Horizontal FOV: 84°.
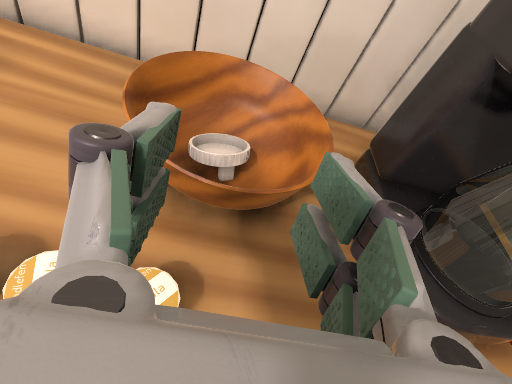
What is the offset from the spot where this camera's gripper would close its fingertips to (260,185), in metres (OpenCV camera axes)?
(0.011, -0.008, 0.204)

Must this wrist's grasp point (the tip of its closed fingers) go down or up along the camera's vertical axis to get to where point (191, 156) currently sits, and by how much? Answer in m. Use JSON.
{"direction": "up", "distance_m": 0.039}

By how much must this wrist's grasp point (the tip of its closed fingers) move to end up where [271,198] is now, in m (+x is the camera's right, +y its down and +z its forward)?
(0.020, 0.006, 0.125)

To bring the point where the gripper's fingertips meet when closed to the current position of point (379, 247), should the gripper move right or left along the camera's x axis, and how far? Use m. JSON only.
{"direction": "right", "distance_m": 0.042}

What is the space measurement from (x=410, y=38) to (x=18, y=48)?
532 mm

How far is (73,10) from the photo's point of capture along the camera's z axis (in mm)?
395

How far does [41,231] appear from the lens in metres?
0.24

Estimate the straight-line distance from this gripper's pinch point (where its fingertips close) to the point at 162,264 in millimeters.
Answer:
161

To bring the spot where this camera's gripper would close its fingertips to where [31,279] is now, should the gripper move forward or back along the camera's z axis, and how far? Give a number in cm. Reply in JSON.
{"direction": "forward", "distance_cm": 5.5}

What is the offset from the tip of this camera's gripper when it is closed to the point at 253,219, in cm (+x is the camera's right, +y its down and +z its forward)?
(0.3, 3.1, 18.8)

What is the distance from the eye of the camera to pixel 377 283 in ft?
0.24

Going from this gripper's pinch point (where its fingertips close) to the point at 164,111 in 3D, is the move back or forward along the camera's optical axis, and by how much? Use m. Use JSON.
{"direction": "back", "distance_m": 0.018}

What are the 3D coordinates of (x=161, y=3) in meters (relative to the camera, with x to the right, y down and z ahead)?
(-0.128, -0.255, 0.386)

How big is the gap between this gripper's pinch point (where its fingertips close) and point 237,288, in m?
0.16

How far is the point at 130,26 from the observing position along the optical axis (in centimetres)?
40.9

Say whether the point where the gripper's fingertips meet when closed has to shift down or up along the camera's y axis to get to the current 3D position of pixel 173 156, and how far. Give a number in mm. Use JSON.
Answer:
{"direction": "up", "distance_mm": 40}

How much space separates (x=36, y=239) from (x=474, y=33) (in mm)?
439

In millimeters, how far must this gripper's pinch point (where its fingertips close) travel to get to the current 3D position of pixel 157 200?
37

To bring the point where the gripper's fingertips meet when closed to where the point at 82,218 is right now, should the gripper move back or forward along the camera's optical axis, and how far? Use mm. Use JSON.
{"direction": "back", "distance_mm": 74}

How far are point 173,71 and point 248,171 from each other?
0.15m
